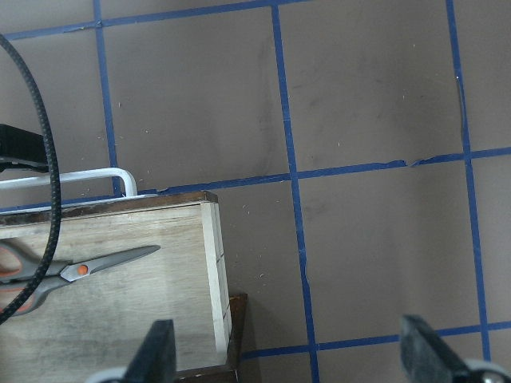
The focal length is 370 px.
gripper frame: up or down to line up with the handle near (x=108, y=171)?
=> up
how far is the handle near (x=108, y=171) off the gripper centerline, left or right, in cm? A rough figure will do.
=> left 16 centimetres
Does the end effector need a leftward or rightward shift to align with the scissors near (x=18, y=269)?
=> left
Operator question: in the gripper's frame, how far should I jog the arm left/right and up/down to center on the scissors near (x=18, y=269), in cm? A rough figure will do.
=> left 26 centimetres, down 5 centimetres
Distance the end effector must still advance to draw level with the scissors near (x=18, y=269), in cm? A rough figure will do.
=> 22 centimetres
